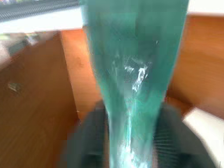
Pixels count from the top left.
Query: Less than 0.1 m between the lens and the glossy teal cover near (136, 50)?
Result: yes
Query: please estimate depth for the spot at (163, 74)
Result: 0.071 m
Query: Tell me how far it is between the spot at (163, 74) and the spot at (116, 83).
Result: 0.019 m
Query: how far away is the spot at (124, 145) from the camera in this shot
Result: 0.087 m
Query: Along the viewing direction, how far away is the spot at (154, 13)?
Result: 0.065 m
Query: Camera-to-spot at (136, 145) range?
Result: 0.086 m
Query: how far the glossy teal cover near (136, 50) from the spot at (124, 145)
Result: 0.048 m
